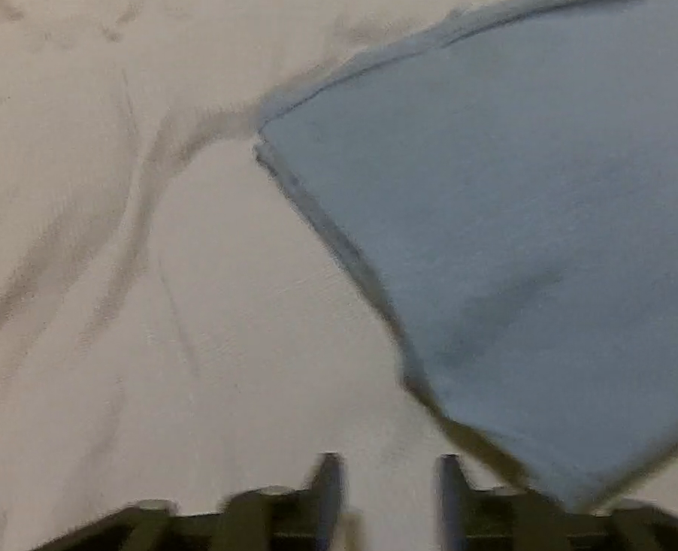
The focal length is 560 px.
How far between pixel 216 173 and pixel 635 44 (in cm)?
26.6

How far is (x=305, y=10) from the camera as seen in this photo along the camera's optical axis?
34.3cm

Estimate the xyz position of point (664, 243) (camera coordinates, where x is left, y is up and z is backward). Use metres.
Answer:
(-0.133, 0.016, -0.204)

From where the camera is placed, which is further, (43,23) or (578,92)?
(43,23)

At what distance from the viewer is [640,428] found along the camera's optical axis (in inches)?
6.58

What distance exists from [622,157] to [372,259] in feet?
0.424

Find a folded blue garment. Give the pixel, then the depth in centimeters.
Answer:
(615, 212), 21.8 centimeters

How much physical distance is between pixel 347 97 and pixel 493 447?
19.3 centimetres

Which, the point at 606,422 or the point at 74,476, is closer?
the point at 606,422

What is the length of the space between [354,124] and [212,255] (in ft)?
0.312

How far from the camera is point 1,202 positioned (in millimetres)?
294

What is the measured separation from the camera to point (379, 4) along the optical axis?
13.22 inches

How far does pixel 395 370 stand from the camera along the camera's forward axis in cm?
21.0

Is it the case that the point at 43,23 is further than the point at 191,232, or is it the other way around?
the point at 43,23

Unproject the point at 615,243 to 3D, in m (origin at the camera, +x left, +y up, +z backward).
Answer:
(-0.111, 0.015, -0.208)

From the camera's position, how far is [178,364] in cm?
22.8

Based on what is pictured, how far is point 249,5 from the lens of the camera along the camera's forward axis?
358 millimetres

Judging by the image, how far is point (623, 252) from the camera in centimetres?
20.5
